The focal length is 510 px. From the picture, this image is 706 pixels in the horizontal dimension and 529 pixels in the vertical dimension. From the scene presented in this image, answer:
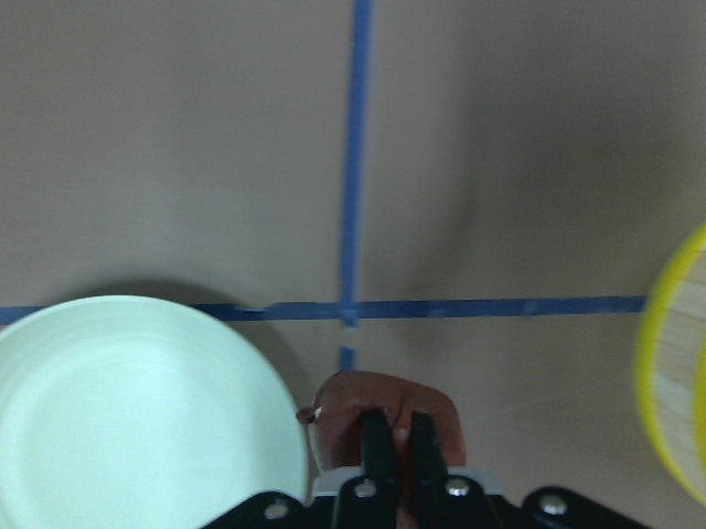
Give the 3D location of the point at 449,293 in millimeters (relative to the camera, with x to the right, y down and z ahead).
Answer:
(61, 18, 333)

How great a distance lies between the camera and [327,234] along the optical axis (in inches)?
12.96

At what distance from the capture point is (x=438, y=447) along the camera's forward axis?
138 millimetres

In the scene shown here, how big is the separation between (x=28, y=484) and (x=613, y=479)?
380 mm

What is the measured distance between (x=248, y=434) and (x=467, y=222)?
0.194m

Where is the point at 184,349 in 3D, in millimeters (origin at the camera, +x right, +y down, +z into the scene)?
(-103, 50, 308)

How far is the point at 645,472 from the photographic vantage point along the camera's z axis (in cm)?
36.1

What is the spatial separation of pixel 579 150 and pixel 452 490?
0.975 ft

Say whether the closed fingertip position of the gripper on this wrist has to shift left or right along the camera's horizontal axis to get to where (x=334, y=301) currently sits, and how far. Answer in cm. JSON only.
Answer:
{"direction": "left", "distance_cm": 2.6}

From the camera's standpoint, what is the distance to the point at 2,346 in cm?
28.0

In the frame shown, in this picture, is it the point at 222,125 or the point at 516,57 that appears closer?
the point at 222,125

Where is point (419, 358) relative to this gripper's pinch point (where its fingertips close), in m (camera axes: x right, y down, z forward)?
(0.029, 0.003, 0.172)

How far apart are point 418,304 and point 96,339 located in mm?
196

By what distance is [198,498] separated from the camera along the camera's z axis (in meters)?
0.320

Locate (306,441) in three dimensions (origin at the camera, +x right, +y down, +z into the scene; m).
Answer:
(-0.030, 0.106, 0.309)

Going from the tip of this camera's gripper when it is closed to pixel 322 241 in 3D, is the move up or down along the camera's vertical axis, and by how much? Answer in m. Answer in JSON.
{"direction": "up", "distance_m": 0.073}

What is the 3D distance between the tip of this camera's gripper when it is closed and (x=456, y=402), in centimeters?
18.2

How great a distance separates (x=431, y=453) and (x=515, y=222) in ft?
0.774

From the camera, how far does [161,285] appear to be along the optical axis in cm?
31.7

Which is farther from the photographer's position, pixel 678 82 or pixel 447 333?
pixel 678 82

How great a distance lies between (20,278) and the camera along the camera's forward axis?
30.4cm

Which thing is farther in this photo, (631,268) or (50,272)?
(631,268)

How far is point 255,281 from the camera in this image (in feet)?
1.069

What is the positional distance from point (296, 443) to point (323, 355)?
0.057 m

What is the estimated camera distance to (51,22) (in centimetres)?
29.7
